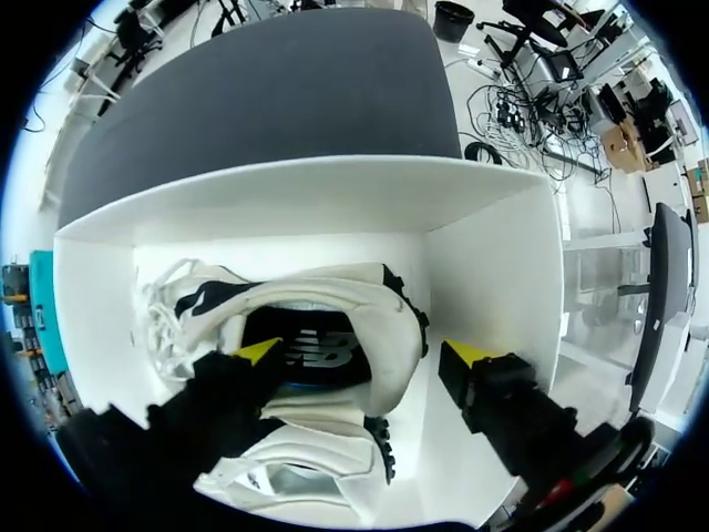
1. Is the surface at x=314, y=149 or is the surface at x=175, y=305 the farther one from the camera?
The surface at x=314, y=149
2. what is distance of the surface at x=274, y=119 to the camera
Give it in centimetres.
20.4 cm
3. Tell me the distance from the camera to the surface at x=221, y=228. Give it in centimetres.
14.5 cm
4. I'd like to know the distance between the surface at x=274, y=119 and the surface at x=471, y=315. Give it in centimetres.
25.4 cm
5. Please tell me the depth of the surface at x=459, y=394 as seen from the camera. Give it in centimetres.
8.0 cm
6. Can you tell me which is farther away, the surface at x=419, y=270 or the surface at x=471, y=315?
The surface at x=419, y=270
